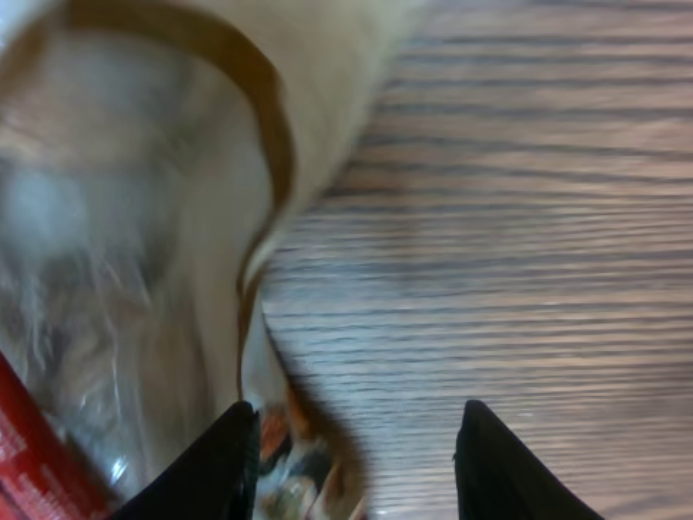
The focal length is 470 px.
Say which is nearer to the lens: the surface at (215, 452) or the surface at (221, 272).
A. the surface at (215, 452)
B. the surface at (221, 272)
A. the surface at (215, 452)

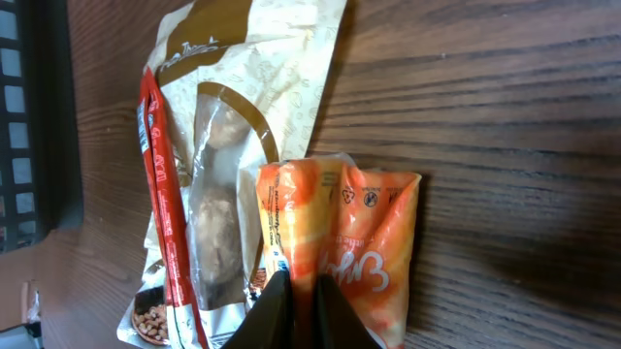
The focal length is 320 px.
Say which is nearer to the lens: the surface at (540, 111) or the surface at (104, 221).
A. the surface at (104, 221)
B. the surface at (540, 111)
B. the surface at (540, 111)

